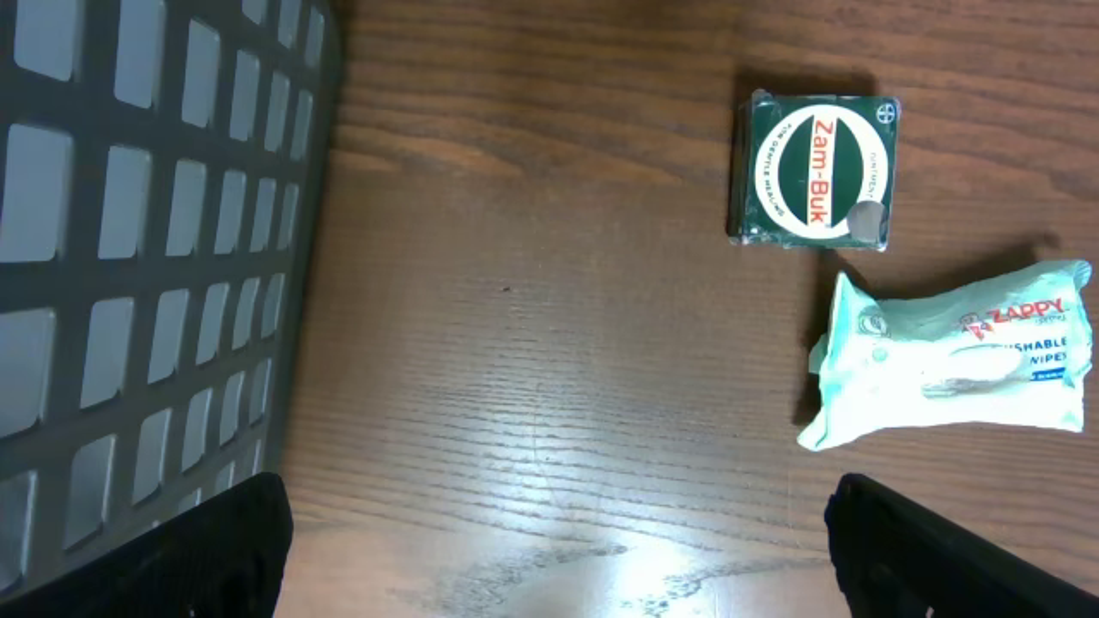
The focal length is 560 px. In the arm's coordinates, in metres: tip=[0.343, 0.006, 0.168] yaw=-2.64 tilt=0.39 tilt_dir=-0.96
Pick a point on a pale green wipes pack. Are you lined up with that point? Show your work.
Pale green wipes pack: pixel (974, 352)
Going straight down, the gripper lands at: (568, 354)
Offset right in the image ≈ 0.167 m
Offset up in the image ≈ 0.010 m
Image right, in the arm's axes = (cos(yaw), sin(yaw)) = (cos(-2.64), sin(-2.64)) = (-0.877, -0.481)
Image up, in the arm's axes = (-sin(yaw), cos(yaw)) = (0.481, -0.877)
Move = offset right × image right + offset up × image up = 0.167 × (-0.877, -0.481) + 0.010 × (0.481, -0.877) = (-0.142, -0.089) m
New position = tip + move = (0.343, 0.006) + (-0.142, -0.089) = (0.201, -0.083) m
Length of the move = √((-0.142)² + (-0.089)²) = 0.168 m
Lined up (within 0.02 m)? 0.168 ≥ 0.02, so no
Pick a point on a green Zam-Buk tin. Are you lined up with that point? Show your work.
Green Zam-Buk tin: pixel (814, 148)
Going straight down, the gripper lands at: (568, 354)
Offset right in the image ≈ 0.103 m
Offset up in the image ≈ 0.093 m
Image right, in the arm's axes = (cos(yaw), sin(yaw)) = (cos(-2.64), sin(-2.64)) = (-0.877, -0.481)
Image up, in the arm's axes = (-sin(yaw), cos(yaw)) = (0.481, -0.877)
Move = offset right × image right + offset up × image up = 0.103 × (-0.877, -0.481) + 0.093 × (0.481, -0.877) = (-0.046, -0.131) m
New position = tip + move = (0.343, 0.006) + (-0.046, -0.131) = (0.297, -0.125) m
Length of the move = √((-0.046)² + (-0.131)²) = 0.139 m
Lined up (within 0.02 m)? 0.139 ≥ 0.02, so no
